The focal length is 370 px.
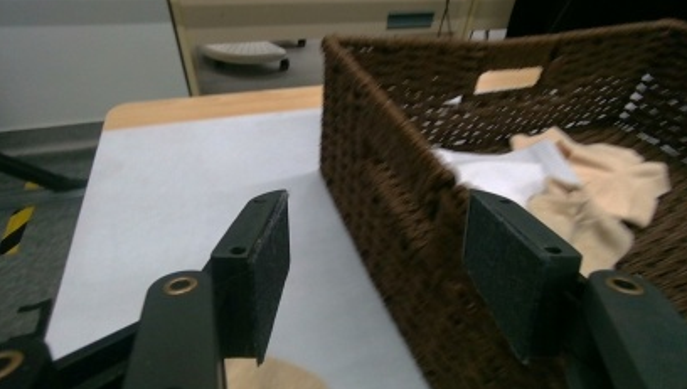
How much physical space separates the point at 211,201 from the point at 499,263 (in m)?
0.27

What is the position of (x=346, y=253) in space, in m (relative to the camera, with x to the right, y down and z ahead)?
(0.002, 0.045, 0.277)

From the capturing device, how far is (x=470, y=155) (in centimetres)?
35.6

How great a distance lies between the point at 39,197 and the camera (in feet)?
3.78

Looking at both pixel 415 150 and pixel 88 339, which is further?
pixel 88 339

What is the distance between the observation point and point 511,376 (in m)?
0.14

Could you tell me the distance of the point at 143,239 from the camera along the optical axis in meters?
0.27

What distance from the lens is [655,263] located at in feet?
0.92

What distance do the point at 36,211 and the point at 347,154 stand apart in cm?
127.5

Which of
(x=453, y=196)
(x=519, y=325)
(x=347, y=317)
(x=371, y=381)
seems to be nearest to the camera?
(x=519, y=325)

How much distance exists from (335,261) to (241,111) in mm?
252

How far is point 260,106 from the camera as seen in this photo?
1.481ft

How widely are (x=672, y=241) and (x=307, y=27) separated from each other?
1.38 metres

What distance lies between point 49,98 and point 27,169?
0.997ft

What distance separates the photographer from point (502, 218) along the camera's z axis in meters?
0.09

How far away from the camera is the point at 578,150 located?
1.119 ft

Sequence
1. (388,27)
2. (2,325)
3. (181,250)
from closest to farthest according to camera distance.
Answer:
(181,250) < (2,325) < (388,27)

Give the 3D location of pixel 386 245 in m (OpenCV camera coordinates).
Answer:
(0.026, 0.031, 0.226)

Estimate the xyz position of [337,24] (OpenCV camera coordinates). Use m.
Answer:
(-0.024, -0.675, 1.453)

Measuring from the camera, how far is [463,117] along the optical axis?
1.156ft

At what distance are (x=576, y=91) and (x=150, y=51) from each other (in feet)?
4.39

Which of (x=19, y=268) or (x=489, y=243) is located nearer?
(x=489, y=243)

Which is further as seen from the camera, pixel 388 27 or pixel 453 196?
pixel 388 27
